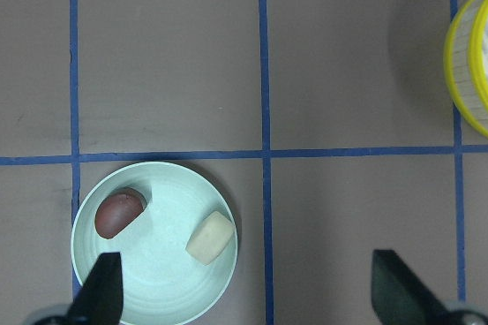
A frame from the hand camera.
From this photo, how wide is one of the buns? 0.040 meters
What depth would a depth sensor at the camera report for the buns? 0.475 meters
